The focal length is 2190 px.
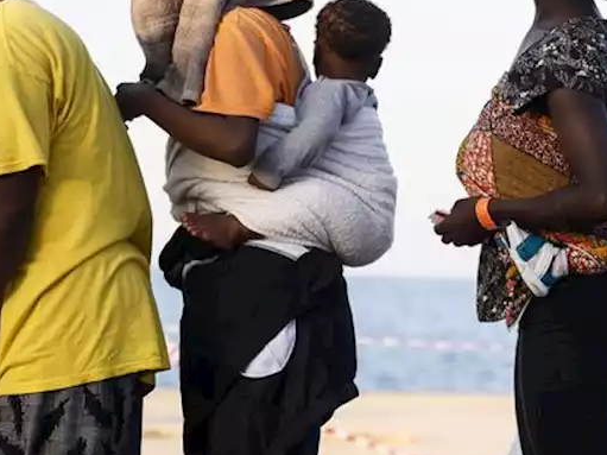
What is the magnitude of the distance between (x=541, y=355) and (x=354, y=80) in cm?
81

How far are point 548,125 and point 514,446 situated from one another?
3.14ft

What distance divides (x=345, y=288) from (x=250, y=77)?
1.89 ft

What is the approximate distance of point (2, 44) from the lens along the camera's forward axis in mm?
4359

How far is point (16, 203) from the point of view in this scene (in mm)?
4327

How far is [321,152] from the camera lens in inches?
188

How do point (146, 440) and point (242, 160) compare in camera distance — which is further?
point (146, 440)

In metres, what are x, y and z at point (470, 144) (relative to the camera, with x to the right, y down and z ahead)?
(0.36, -0.18, 4.77)

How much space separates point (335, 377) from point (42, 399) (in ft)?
2.25

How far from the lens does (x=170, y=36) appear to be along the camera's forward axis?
4.78m

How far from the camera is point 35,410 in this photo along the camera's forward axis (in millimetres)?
4392

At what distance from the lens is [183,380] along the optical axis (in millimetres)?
4822

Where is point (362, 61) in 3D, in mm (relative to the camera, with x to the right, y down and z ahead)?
(134, -374, 4954)

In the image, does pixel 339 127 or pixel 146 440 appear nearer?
pixel 339 127

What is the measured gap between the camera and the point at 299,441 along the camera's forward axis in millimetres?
4663

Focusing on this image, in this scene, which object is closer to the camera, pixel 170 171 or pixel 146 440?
pixel 170 171

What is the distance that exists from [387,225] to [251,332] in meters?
0.42

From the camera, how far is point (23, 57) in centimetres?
436

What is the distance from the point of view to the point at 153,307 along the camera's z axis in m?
4.55

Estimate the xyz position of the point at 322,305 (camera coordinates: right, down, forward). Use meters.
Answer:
(0.04, 0.17, 4.75)

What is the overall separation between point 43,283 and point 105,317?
5.6 inches
